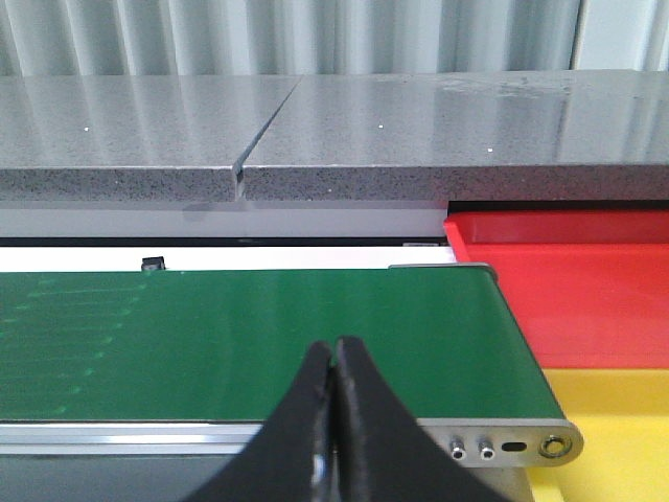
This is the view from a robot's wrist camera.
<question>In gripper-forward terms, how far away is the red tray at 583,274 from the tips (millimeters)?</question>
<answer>357 millimeters.</answer>
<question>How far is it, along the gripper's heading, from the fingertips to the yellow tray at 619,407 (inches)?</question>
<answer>7.0 inches.</answer>
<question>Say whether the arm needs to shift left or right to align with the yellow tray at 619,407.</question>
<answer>Right.</answer>
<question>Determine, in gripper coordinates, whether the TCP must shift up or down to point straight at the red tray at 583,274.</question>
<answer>Down.</answer>
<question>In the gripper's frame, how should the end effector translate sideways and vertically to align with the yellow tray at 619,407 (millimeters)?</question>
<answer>181 millimeters right and 147 millimeters down.</answer>
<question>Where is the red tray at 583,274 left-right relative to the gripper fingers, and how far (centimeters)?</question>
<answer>23.6 centimeters right.</answer>
